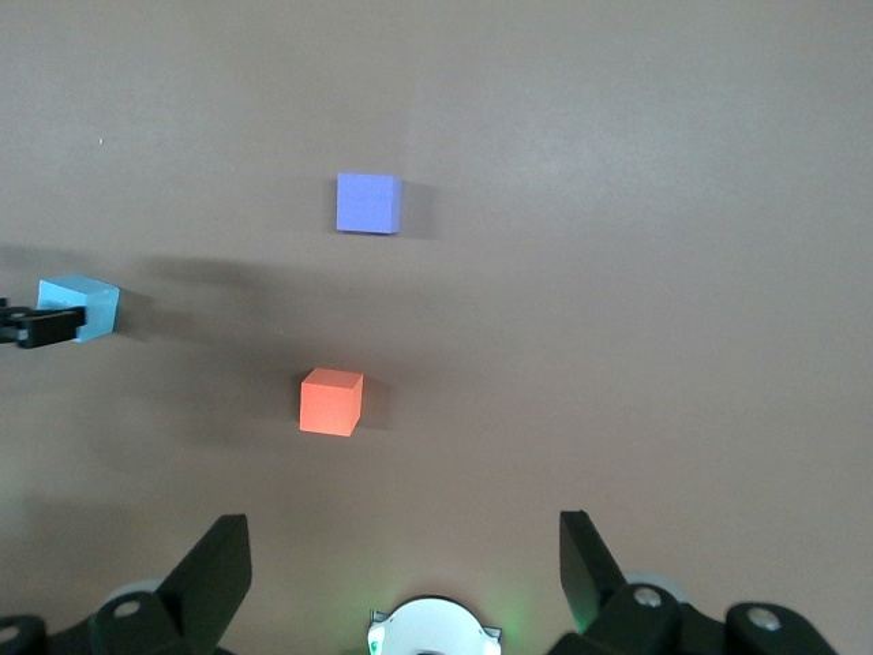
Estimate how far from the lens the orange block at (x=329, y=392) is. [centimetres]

62.1 centimetres

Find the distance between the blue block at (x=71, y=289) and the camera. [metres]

0.621 metres

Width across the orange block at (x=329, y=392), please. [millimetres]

69 millimetres

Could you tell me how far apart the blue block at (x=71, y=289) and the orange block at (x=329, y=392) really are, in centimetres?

33.1 centimetres

